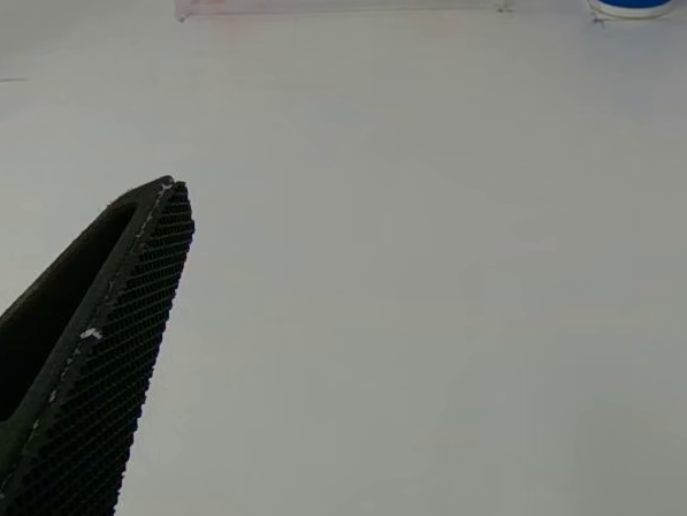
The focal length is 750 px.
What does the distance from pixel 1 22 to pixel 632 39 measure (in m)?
0.45

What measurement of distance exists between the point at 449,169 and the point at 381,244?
6.6 centimetres

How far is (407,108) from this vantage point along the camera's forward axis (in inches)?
16.71

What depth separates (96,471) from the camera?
92 millimetres

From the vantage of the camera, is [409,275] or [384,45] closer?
[409,275]

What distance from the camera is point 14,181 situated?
400mm

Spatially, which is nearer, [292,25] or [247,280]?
[247,280]

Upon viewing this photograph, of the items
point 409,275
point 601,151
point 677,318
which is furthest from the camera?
point 601,151

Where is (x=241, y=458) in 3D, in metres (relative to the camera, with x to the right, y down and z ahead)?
(-0.033, 0.067, 0.258)

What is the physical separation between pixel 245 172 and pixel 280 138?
1.37 inches

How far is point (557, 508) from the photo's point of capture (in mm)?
231

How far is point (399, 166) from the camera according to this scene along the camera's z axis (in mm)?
380

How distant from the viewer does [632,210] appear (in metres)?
0.34

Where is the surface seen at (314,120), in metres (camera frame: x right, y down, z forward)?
(-0.015, -0.078, 0.423)

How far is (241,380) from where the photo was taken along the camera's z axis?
283 millimetres

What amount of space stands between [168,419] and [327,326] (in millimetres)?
68

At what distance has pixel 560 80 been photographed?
43.8 cm

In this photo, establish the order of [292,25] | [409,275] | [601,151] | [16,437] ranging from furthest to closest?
1. [292,25]
2. [601,151]
3. [409,275]
4. [16,437]

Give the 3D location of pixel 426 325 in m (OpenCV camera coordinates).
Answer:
(0.033, 0.026, 0.296)

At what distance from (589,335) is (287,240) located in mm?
140

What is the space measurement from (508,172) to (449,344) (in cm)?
12.0

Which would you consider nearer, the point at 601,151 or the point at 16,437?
the point at 16,437

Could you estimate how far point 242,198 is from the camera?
370 mm
